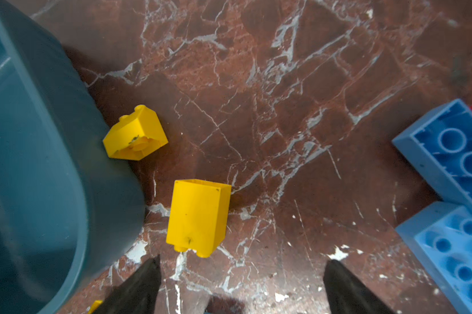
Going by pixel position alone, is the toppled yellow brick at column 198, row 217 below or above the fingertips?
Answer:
above
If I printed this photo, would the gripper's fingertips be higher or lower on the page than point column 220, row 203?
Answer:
lower
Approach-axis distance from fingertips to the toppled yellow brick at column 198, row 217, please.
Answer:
3.4 cm
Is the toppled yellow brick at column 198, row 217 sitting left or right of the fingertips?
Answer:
left
